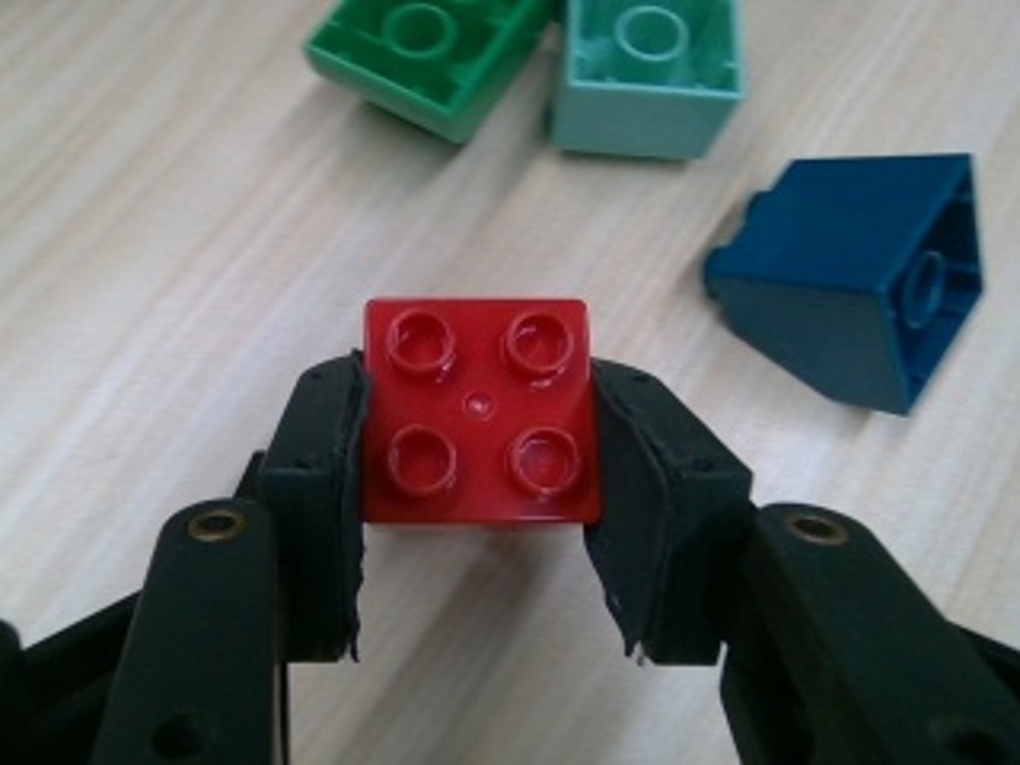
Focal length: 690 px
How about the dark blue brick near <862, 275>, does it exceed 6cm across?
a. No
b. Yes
a

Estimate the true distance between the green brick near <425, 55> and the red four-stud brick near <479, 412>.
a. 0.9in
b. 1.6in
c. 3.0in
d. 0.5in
c

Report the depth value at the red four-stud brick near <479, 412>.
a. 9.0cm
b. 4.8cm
a

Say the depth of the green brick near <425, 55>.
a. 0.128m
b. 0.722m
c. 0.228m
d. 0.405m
a

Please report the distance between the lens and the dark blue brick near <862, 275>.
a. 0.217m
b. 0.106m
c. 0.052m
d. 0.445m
b

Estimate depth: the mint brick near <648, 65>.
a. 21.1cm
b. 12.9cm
b

